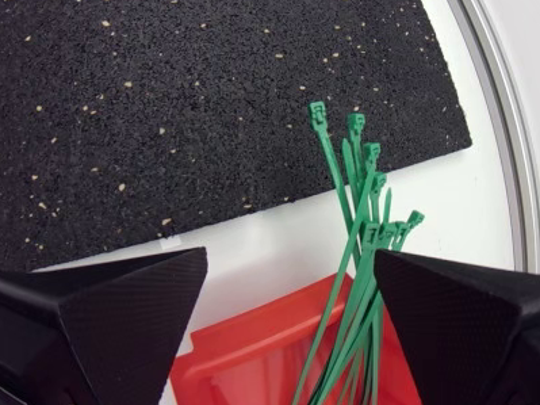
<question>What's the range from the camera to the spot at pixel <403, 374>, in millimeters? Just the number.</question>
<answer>177</answer>
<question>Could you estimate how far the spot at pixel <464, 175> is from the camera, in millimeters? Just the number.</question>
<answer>292</answer>
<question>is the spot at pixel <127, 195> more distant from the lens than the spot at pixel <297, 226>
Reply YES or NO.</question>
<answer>NO</answer>
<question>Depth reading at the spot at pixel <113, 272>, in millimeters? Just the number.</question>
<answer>63</answer>
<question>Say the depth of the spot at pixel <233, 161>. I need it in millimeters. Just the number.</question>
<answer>211</answer>
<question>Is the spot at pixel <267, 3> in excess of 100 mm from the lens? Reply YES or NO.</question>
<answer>YES</answer>
